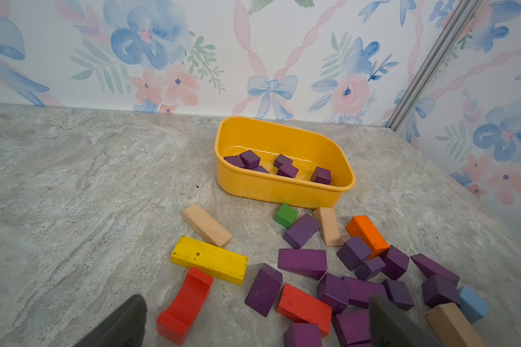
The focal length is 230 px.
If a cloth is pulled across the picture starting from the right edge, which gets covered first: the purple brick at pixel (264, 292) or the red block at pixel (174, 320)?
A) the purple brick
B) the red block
A
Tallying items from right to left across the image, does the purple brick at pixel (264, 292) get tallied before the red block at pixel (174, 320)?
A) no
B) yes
B
